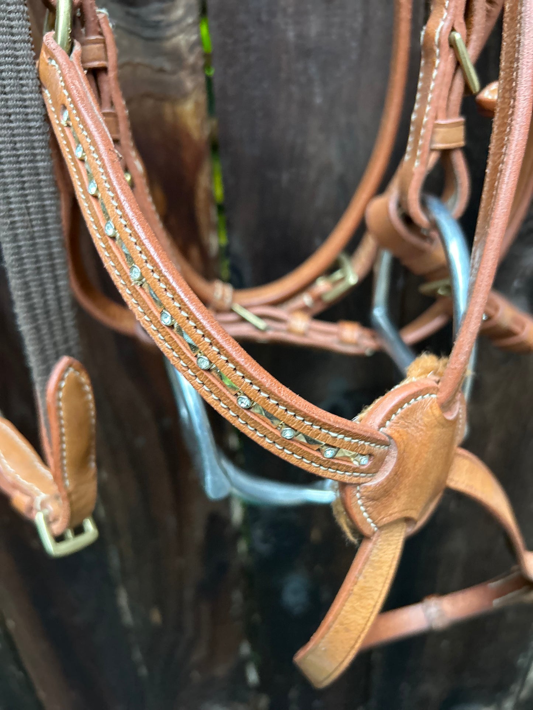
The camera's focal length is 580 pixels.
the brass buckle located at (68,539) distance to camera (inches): 12.5
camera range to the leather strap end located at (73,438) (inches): 11.5
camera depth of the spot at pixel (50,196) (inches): 10.3
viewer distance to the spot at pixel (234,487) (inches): 11.3
